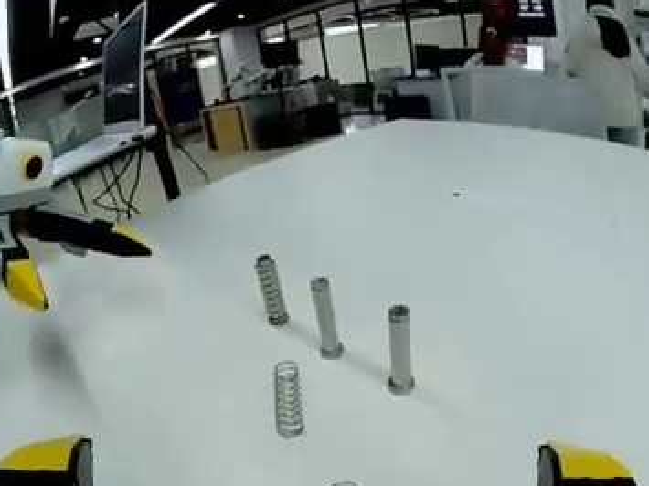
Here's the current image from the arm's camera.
the spot at (589, 404) camera depth: 0.18 m
estimated 3D distance, the spot at (397, 90) to the spot at (351, 285): 5.00 m
farther object (the spot at (315, 346) | the spot at (351, 285)): the spot at (351, 285)
range delta the spot at (319, 99) minus the spot at (617, 344): 5.14 m
greater camera distance (the spot at (397, 90), the spot at (304, 158)): the spot at (397, 90)
